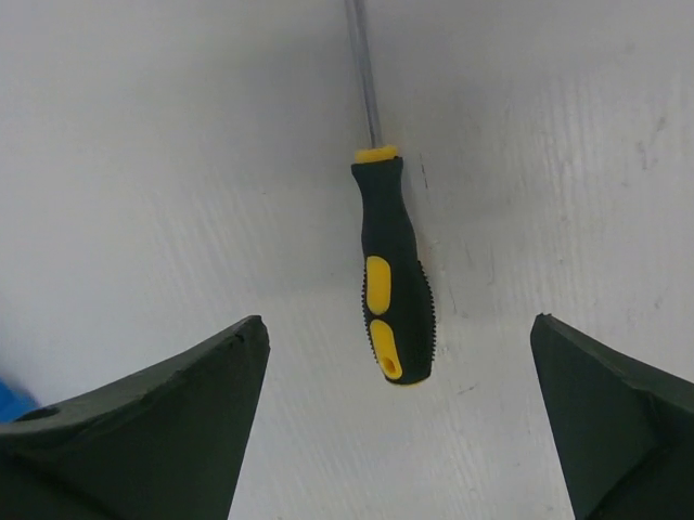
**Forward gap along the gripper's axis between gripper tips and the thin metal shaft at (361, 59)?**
9.1 centimetres.

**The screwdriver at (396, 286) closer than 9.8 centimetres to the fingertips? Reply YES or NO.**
YES.

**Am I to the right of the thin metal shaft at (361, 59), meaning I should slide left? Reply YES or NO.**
YES.

